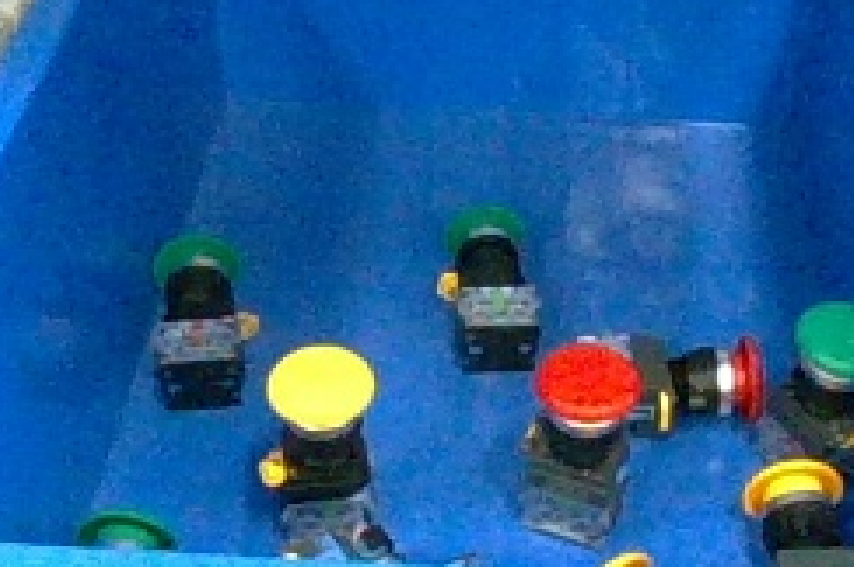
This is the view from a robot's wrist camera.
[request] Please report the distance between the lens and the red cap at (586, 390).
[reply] Around 51.6 centimetres.
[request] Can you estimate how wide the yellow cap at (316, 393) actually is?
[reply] 4.0 centimetres wide.
